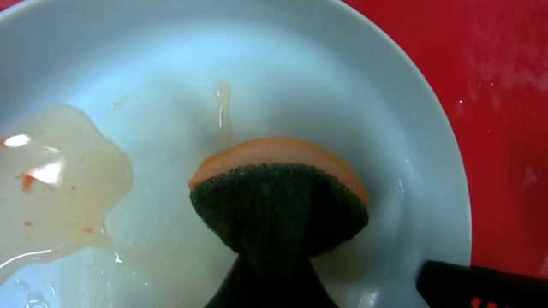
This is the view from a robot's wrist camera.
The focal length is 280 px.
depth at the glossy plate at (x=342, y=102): 0.108 m
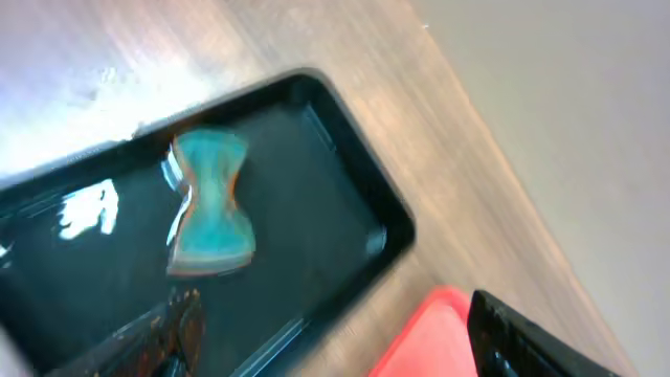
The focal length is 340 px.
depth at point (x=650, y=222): 0.399 m
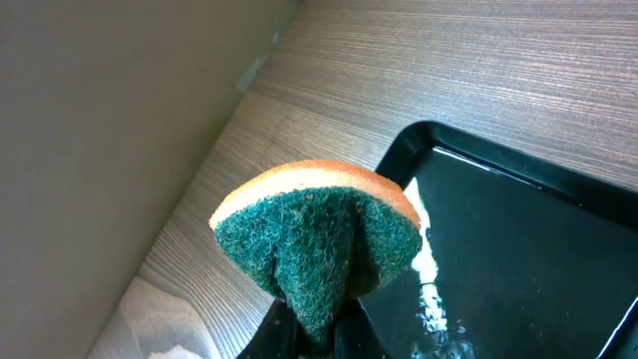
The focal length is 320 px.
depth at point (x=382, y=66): 0.364 m
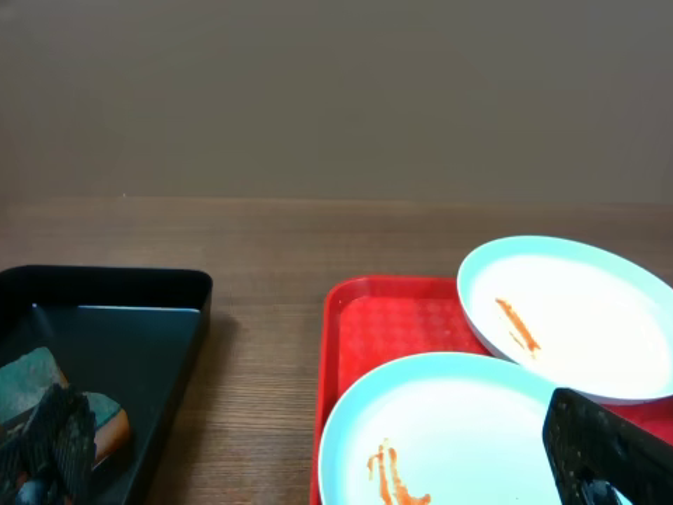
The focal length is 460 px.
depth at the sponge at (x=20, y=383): 0.270 m
